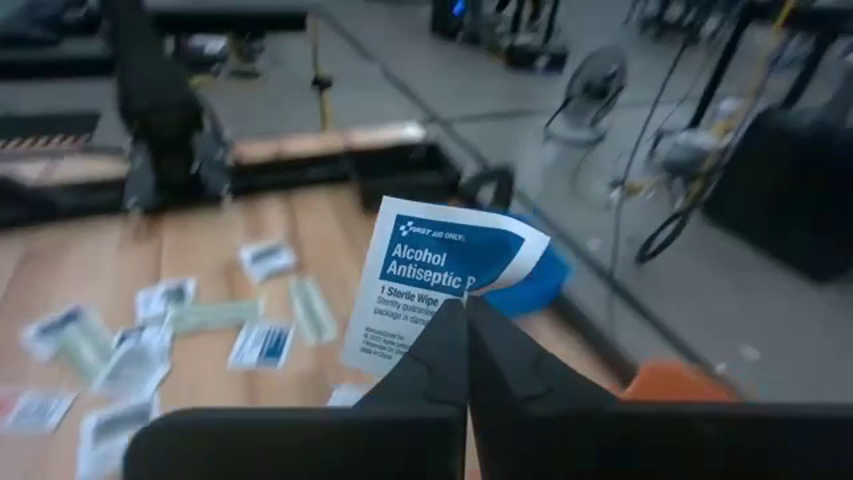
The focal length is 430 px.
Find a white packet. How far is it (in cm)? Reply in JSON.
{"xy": [169, 294], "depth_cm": 43.8}
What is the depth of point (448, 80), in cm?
380.6
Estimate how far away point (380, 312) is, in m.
0.124
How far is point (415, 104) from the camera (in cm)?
327.7
